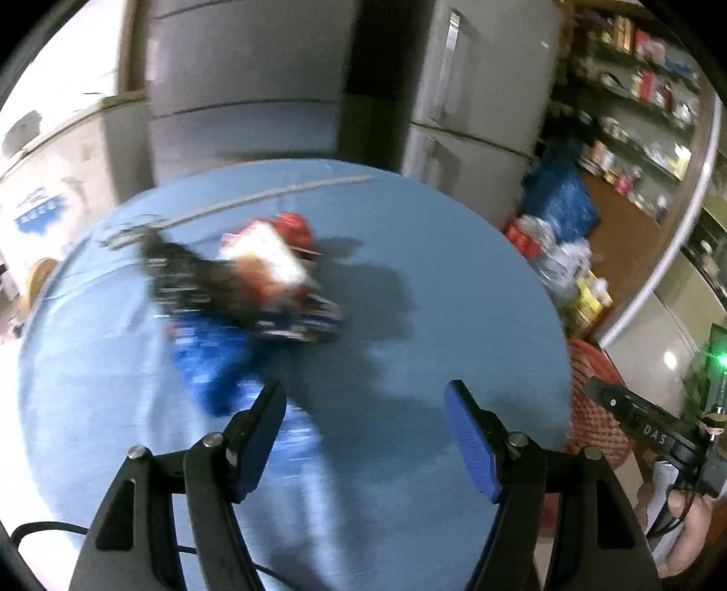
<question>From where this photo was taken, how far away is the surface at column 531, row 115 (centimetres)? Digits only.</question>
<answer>69.3</answer>
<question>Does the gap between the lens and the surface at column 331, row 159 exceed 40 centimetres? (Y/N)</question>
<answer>Y</answer>
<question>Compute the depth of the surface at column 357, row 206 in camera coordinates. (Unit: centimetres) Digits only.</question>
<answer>48.2</answer>
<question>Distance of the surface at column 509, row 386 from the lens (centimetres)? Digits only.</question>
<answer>25.4</answer>
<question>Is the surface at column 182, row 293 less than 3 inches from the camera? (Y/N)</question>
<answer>N</answer>
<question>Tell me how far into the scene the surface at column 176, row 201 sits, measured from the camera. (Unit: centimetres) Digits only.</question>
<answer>44.7</answer>
